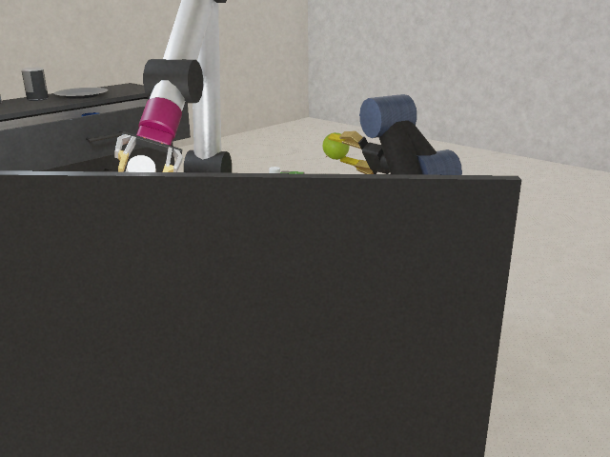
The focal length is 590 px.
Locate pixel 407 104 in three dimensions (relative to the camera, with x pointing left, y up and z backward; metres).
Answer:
(-0.224, 0.272, -1.300)

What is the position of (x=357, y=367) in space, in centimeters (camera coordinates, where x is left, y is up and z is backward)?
(-8.8, -23.0, -98.8)

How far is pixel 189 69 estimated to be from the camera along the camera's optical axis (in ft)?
3.863

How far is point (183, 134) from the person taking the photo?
2.270 m

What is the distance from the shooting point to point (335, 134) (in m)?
1.519

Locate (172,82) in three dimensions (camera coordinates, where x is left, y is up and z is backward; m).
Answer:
(0.262, 0.290, -1.180)

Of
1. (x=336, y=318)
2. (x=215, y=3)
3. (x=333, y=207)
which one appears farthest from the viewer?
(x=215, y=3)

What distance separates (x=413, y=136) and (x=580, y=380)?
46.56 inches

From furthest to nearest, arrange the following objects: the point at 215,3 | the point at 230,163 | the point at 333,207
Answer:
the point at 230,163
the point at 215,3
the point at 333,207

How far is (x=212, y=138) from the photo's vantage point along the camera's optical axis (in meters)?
1.424

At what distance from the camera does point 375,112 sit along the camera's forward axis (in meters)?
1.284

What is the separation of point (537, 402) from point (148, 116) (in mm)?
1469

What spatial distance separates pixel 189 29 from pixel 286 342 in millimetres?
699

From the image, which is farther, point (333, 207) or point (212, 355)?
point (212, 355)

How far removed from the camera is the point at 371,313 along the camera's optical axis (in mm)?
947

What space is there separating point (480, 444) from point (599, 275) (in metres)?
1.924

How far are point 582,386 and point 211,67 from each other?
5.040ft

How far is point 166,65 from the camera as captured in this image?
1.187 meters

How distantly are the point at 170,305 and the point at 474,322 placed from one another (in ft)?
1.600

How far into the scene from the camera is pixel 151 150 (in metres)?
2.351

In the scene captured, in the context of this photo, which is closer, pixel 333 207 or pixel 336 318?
pixel 333 207

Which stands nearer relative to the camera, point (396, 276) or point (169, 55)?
point (396, 276)

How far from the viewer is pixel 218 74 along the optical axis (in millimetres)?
1405
